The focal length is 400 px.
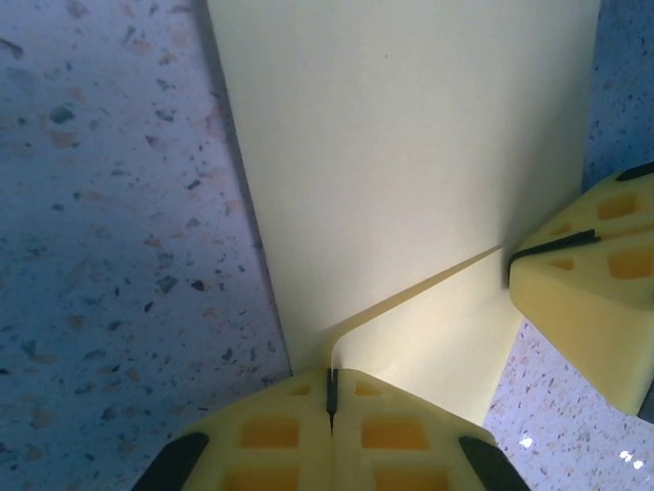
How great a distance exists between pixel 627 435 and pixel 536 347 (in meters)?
0.097

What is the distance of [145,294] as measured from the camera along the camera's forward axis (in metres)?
0.072

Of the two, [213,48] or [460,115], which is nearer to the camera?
[213,48]

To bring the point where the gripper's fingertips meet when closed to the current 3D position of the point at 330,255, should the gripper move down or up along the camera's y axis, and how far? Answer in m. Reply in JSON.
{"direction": "up", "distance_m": 0.032}

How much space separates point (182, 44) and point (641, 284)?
0.328ft

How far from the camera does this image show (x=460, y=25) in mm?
89

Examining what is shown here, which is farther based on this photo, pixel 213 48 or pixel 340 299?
pixel 340 299

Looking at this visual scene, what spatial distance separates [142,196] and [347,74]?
46 millimetres

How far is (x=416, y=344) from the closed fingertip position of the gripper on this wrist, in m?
0.026

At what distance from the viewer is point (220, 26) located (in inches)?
2.64

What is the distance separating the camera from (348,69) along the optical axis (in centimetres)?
7.9

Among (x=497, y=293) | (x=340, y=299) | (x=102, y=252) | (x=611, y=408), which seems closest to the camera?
(x=102, y=252)

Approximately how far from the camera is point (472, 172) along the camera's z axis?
3.95 inches

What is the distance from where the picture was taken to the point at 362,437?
0.224 feet

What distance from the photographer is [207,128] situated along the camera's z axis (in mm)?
70

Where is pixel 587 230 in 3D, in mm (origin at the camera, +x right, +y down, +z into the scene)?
(67, -4, 101)

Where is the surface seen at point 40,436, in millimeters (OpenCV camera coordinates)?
(-50, 34, 69)

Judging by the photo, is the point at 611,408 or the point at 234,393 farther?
the point at 611,408

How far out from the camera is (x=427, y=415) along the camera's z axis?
68mm

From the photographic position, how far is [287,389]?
7.9 centimetres

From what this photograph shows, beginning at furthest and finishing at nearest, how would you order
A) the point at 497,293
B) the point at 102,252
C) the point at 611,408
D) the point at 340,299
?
the point at 611,408 > the point at 497,293 > the point at 340,299 > the point at 102,252

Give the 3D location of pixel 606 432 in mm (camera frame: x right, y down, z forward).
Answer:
(120, 80, 168)

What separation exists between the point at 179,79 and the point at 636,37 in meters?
0.132

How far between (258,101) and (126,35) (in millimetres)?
23

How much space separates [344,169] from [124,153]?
42 millimetres

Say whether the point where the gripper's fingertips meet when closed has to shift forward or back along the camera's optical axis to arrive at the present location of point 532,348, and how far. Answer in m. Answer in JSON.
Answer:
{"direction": "forward", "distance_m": 0.037}

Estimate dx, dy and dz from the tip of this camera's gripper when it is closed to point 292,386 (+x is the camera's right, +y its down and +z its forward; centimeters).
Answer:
(-0.8, -0.6, -1.3)
